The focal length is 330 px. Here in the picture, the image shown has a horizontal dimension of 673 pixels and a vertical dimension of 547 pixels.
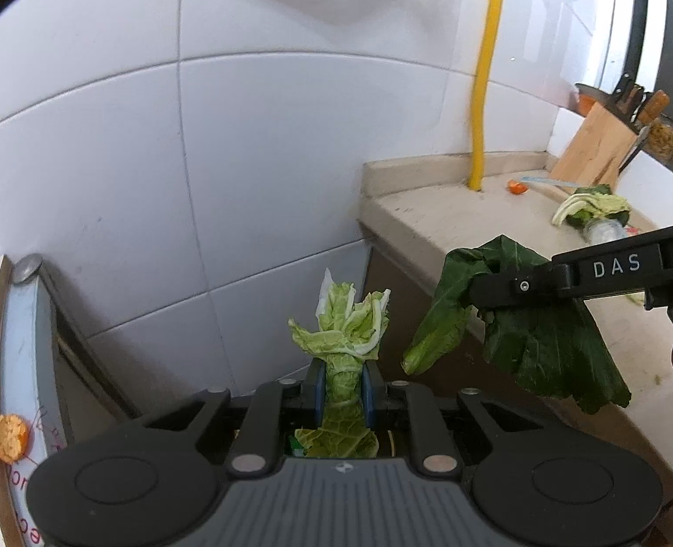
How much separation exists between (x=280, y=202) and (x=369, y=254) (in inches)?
6.71

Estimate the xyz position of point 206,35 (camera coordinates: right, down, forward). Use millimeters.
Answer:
(-99, -184, 186)

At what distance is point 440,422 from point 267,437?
0.041 metres

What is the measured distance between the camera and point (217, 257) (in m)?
0.326

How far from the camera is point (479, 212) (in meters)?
0.387

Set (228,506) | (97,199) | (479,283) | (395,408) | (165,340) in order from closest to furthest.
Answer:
(228,506) → (395,408) → (479,283) → (97,199) → (165,340)

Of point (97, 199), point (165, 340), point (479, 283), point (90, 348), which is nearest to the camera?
point (479, 283)

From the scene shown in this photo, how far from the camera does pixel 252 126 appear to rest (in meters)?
0.262

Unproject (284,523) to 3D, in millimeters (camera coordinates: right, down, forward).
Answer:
(-9, 41, 42)

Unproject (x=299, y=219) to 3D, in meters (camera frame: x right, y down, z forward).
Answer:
(-0.041, -0.061, 0.359)

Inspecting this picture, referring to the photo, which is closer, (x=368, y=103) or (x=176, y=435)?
(x=176, y=435)

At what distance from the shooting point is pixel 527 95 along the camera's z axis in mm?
461

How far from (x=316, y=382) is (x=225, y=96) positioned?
0.238 m

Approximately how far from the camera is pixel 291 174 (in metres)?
0.318

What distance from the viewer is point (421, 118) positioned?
367mm

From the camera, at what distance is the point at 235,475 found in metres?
0.053

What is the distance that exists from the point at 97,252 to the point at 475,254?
30.3cm

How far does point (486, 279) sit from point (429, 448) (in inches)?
4.76

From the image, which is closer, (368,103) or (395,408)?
(395,408)

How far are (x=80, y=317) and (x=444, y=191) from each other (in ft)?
1.536

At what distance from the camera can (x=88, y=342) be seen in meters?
0.273

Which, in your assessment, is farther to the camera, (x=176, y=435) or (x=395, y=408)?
(x=395, y=408)

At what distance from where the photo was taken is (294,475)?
5.4 centimetres
